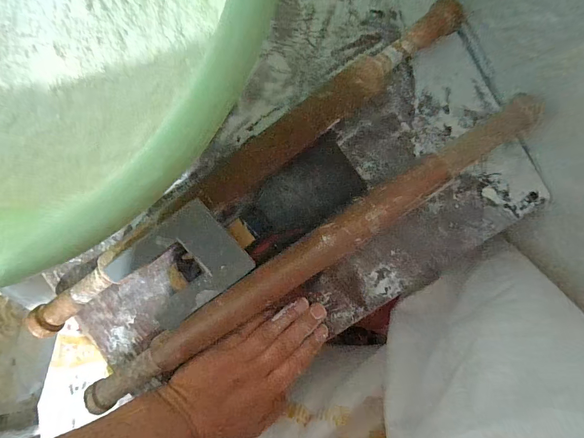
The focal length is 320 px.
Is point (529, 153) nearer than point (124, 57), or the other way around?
point (124, 57)

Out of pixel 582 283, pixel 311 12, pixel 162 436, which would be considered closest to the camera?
pixel 162 436

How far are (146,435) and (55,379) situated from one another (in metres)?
0.432

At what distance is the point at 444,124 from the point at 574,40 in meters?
0.105

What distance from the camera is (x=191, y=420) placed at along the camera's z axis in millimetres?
279

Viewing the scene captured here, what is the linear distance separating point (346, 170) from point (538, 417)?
221 mm

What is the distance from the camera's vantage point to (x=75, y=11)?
0.223 metres

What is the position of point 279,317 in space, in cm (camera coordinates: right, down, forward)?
(-1.2, 9.2, 30.2)

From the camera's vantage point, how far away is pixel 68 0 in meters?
0.222

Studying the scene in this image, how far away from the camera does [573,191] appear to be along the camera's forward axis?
0.286 meters

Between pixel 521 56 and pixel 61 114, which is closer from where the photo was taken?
pixel 61 114

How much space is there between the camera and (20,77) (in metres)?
0.224

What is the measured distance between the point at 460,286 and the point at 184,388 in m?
0.293

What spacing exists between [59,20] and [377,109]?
25.6cm

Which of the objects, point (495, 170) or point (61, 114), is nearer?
point (61, 114)

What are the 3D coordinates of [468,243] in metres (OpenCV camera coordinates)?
(0.174, 0.024, 0.319)

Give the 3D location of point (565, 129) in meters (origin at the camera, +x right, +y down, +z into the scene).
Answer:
(0.223, -0.073, 0.264)

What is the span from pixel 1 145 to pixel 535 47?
40.8 centimetres

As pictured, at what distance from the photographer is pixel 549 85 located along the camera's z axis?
0.836 ft

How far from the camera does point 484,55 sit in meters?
0.296

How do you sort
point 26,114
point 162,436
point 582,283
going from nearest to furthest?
point 26,114, point 162,436, point 582,283

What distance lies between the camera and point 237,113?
0.302m

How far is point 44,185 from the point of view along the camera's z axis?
25.6 cm
